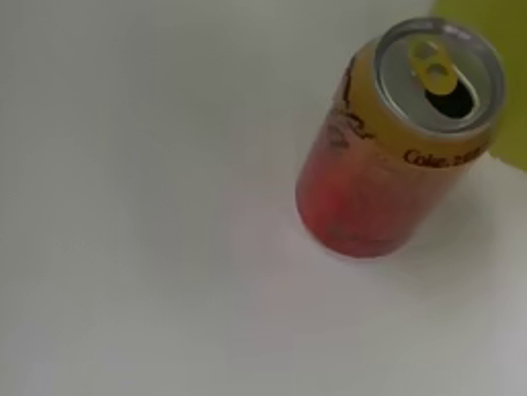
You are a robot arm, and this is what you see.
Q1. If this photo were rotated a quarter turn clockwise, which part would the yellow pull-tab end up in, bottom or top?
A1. bottom

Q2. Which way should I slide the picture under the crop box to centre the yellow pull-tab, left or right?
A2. left

